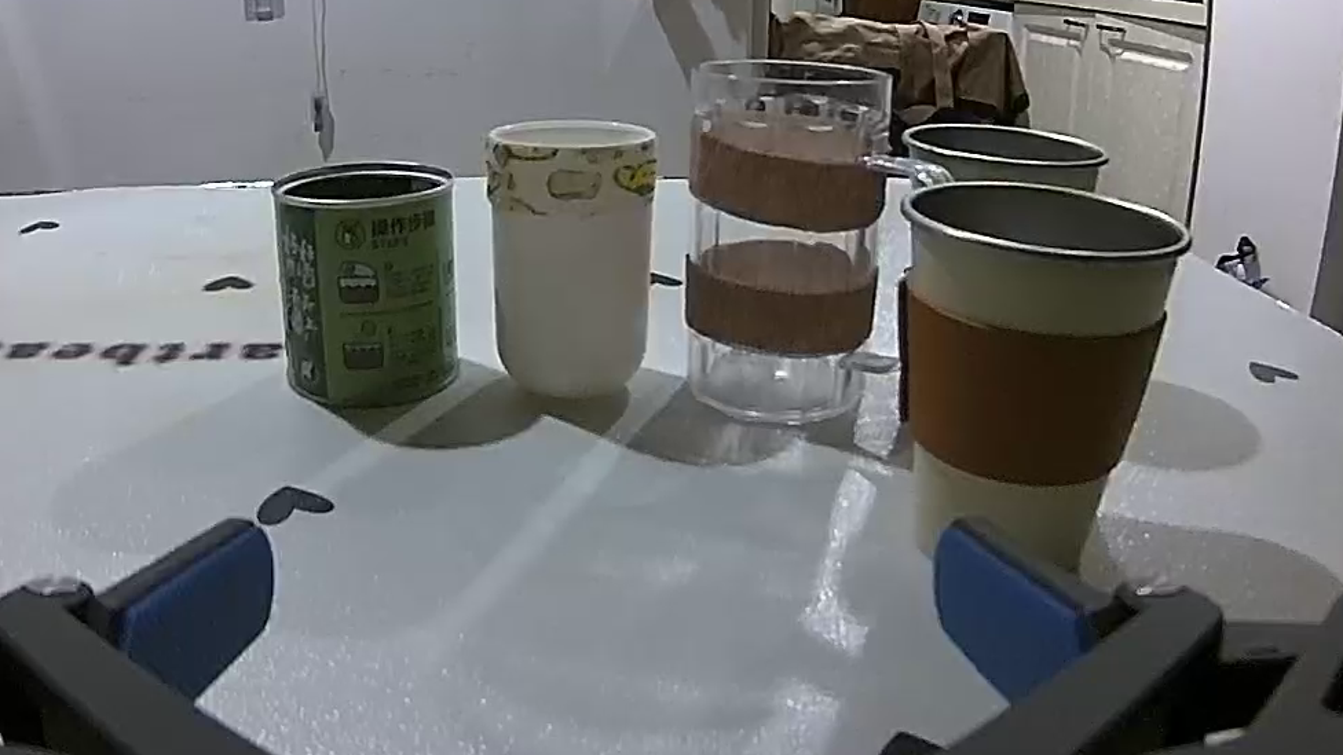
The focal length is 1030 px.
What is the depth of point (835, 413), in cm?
38.1
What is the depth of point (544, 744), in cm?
21.3
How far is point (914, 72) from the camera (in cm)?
144.4
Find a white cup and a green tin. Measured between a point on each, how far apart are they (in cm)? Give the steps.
White cup: pixel (571, 274), depth ~ 37.3 cm
Green tin: pixel (365, 282), depth ~ 37.1 cm
Difference in the image plane ~ 7.6 cm
Depth difference = 37.3 - 37.1 = 0.2 cm
Total distance = sqrt(difference in the image plane**2 + depth difference**2) = sqrt(7.6**2 + 0.2**2) = 7.6 cm
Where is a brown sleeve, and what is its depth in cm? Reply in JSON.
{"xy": [1036, 366], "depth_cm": 24.2}
